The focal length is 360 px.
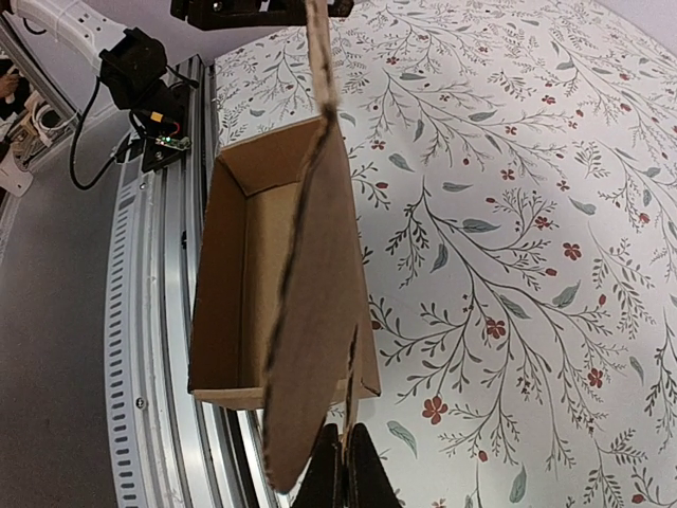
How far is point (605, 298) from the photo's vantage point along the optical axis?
0.752 feet

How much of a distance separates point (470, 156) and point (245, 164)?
0.208 meters

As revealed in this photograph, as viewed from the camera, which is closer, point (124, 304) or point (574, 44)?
point (124, 304)

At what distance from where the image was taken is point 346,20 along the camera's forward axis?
1.714 ft

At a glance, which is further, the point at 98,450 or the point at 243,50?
the point at 243,50

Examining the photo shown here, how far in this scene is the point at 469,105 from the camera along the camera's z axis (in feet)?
1.178

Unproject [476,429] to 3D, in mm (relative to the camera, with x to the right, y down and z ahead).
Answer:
(93, 121, 214)

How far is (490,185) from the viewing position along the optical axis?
0.304 metres

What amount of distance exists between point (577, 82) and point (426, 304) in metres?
0.347

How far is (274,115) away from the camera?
1.387 ft

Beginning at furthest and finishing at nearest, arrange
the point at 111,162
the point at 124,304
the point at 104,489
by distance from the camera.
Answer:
1. the point at 111,162
2. the point at 124,304
3. the point at 104,489

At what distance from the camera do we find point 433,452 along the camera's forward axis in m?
0.213

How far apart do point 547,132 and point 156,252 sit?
0.435 m

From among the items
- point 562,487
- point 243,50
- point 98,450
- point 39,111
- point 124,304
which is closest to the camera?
point 562,487

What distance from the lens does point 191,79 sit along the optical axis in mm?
528

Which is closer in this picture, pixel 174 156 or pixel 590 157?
pixel 590 157

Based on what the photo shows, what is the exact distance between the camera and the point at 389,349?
0.841 feet

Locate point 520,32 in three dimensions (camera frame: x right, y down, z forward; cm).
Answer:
(26.6, -32.2, 41.7)

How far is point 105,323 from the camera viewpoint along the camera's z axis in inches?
12.92

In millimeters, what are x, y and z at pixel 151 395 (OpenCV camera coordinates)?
(-169, 128, 276)

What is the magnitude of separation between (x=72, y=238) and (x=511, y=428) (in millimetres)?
559

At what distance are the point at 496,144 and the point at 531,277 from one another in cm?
14.4

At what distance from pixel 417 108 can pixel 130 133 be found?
454mm
